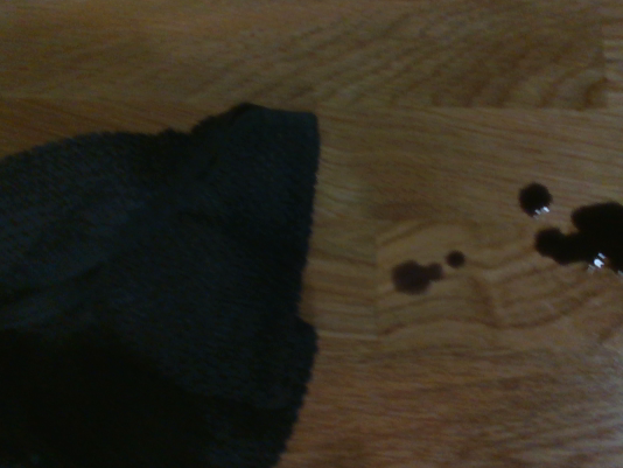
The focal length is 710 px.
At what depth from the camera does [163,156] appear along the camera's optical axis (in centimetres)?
29.6

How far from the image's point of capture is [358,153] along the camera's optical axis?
0.995 feet

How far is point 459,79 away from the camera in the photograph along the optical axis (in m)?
0.30

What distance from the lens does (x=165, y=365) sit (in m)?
0.27

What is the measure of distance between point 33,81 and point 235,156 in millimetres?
109

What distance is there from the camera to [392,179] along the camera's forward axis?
299mm

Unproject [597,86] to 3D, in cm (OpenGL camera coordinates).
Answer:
(12.2, 6.3, -29.9)

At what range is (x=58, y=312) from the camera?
27.6cm

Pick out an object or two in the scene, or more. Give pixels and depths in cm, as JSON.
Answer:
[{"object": "rag", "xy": [139, 311], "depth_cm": 27.3}, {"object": "spill", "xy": [616, 236], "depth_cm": 28.6}]

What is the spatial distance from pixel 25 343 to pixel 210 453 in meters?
0.08

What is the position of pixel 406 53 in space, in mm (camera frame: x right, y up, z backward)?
(42, 80, -310)

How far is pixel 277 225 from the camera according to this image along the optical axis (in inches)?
11.30

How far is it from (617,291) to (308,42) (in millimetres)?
168

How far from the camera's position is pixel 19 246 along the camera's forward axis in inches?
11.18

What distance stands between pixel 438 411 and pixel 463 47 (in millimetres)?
156
